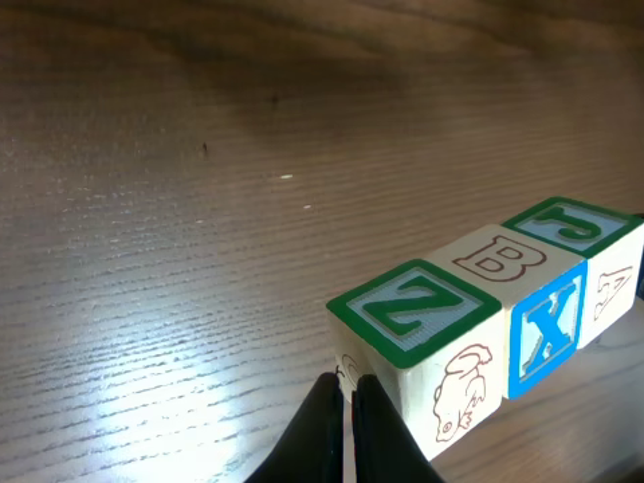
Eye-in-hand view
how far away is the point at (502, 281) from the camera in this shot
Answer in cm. Roughly 9.8 centimetres.
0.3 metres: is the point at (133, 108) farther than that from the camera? No.
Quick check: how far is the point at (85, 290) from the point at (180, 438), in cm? Roughly 8.3 centimetres.
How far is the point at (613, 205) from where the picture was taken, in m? Roughly 0.303 metres.
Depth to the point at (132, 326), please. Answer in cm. Roughly 19.1 centimetres.
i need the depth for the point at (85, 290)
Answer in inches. Roughly 7.1 inches.
